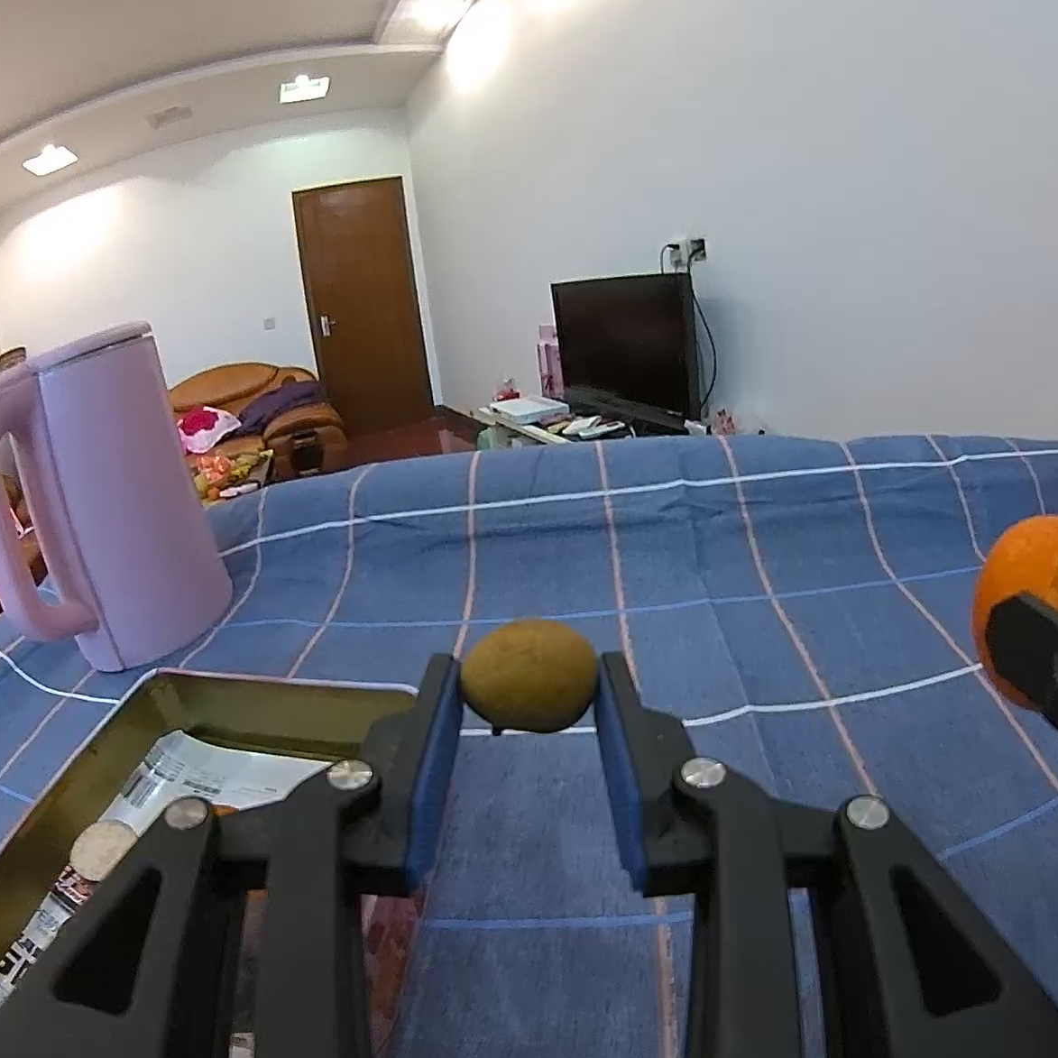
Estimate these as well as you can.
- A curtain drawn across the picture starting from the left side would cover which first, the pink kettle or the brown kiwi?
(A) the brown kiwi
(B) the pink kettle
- (B) the pink kettle
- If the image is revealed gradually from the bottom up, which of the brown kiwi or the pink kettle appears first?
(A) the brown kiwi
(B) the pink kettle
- (A) the brown kiwi
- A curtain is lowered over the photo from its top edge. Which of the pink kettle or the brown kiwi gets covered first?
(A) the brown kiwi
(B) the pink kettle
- (B) the pink kettle
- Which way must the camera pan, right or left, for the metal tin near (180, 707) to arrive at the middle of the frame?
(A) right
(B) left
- (B) left
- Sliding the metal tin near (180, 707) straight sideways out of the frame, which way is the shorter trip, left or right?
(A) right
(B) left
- (B) left
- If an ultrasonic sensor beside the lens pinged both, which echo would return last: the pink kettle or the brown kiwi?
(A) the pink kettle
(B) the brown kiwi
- (A) the pink kettle
